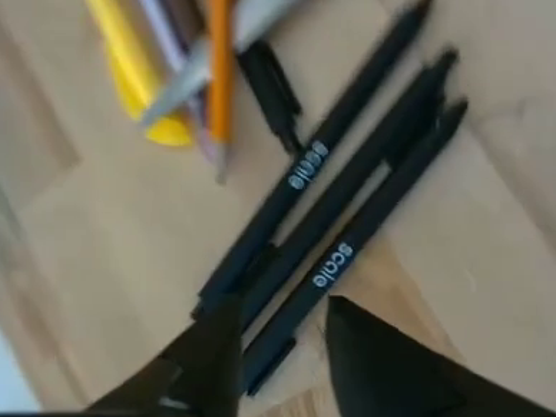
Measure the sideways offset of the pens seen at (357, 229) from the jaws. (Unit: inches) 1.1 right
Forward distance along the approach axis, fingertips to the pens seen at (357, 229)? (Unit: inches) 2.0
